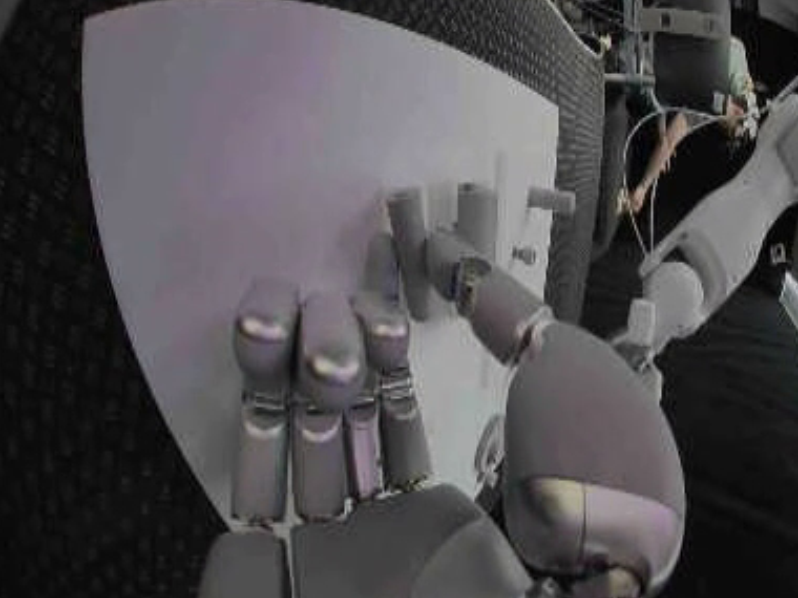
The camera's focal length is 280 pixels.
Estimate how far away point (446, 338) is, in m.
0.21
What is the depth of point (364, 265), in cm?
13.4
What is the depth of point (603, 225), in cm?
115.0
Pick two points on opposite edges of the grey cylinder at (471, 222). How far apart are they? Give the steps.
Physical size ≈ 2.3 cm
Edges: (456, 222), (496, 222)
Size in pixels = 496 - 456 = 40 px
